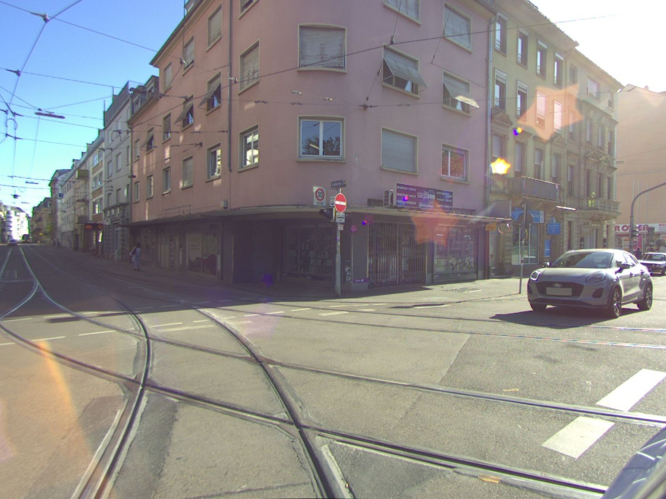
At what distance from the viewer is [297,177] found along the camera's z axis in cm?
1473

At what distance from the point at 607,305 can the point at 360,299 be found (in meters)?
5.84

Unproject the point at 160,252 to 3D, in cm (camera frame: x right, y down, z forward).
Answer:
(-1102, 16, 2594)

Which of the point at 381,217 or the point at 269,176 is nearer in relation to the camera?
the point at 269,176

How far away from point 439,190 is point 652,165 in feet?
174

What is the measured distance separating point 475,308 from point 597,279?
256 centimetres

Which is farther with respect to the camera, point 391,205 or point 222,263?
point 222,263

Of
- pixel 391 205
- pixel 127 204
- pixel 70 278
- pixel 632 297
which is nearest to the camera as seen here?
pixel 632 297

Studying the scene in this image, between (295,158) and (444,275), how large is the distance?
8580 mm

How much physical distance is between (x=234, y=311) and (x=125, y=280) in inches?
375

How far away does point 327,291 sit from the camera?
13795 millimetres

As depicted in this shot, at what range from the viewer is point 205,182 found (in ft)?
65.3

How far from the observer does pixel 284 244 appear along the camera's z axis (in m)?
18.5

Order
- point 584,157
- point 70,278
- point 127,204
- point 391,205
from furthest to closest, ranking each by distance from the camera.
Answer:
point 127,204
point 584,157
point 70,278
point 391,205

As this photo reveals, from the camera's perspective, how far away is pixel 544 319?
8.40 m

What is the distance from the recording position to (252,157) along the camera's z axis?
53.7ft

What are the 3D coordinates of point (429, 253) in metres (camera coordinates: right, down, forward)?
(4.15, 0.18, 18.09)

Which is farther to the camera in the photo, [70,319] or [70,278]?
[70,278]

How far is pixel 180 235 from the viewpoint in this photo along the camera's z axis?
22872 millimetres

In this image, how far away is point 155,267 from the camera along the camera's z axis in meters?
24.0

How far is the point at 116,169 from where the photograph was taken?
37.0 meters

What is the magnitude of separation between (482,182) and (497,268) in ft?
15.3

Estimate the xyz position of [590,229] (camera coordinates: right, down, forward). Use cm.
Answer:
(1741, -134, 2876)
